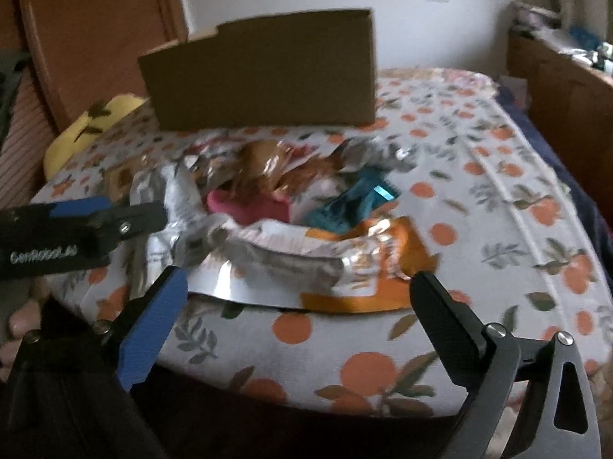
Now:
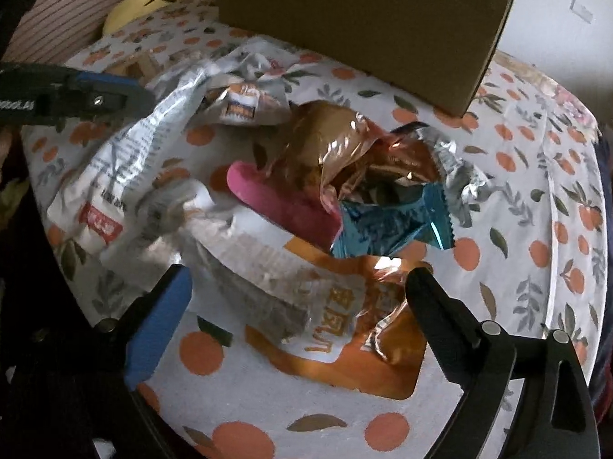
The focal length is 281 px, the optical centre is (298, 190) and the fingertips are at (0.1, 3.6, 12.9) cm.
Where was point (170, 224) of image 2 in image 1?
[213, 243]
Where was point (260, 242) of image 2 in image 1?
[287, 236]
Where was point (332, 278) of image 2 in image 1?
[347, 240]
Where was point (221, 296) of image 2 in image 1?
[272, 278]
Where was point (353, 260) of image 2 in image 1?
[353, 231]
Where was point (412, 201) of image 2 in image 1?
[357, 182]
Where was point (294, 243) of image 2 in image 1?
[311, 232]
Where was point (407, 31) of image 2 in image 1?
[313, 82]
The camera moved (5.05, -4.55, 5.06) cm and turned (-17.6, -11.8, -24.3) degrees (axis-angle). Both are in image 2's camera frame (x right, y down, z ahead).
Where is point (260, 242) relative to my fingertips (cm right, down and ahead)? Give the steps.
Match in image 1: (287, 236)
Lens distortion: small
Without the rotation = (287, 236) rotated by (17.6, 11.8, 24.3) degrees = (344, 155)
Disparity in y = 155 - 242 = -87 px
Pixels from centre = 155 - 190 = -35 px
Depth = (focal length * move down - pixels from centre * move ahead) / disparity = (281 * (-4.55) - (-35) * 5.06) / (-87) = (-1278.55 - (-177.1)) / (-87) = -1101.45 / (-87) = 12.7 cm
Right of the camera = (x - centre x) * depth / focal length = (260 - 298) * 12.7 / 281 = -1.7 cm
Down from the camera = (y - centre y) * depth / focal length = (242 - 190) * 12.7 / 281 = 2.4 cm
Offset = (right, down, depth) - fingertips = (-1.7, 2.4, 12.7) - (0.1, 3.6, 12.9) = (-1.8, -1.2, -0.2) cm
Would the fingertips close on that exact spot? maybe
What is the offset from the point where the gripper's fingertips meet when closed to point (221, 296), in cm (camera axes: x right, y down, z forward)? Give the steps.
Match in image 1: (272, 278)
Lens distortion: small
Without the rotation = (272, 278) rotated by (17.6, 11.8, 24.3) degrees = (314, 185)
Disparity in y = 185 - 296 = -111 px
Pixels from centre = 185 - 190 = -5 px
Depth = (focal length * move down - pixels from centre * move ahead) / disparity = (281 * (-4.55) - (-5) * 5.06) / (-111) = (-1278.55 - (-25.3)) / (-111) = -1253.25 / (-111) = 11.3 cm
Right of the camera: about -3.3 cm
Down from the camera: about 4.6 cm
Offset = (right, down, depth) - fingertips = (-3.3, 4.6, 11.3) - (0.1, 3.6, 12.9) = (-3.4, 1.0, -1.6) cm
Would the fingertips close on that exact spot? maybe
